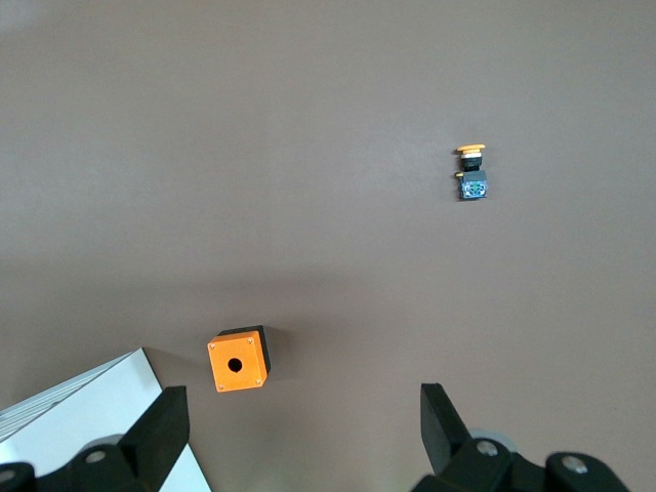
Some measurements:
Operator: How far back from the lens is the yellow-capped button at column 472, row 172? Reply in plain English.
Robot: Roughly 57.2 cm from the viewpoint.
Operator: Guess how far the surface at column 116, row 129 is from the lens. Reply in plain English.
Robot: 63.0 cm or so.
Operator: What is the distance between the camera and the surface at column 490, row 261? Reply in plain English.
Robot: That's 61.0 cm.
